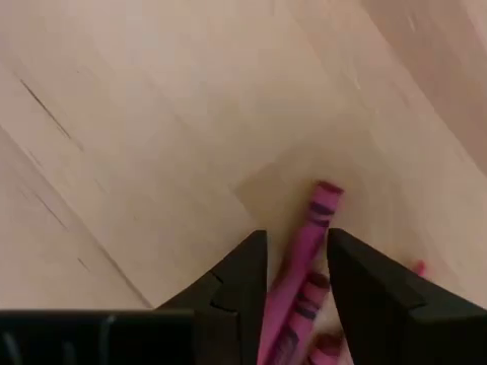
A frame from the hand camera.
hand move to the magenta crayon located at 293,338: 0.2 cm left, then 3.2 cm down, then 1.1 cm back.
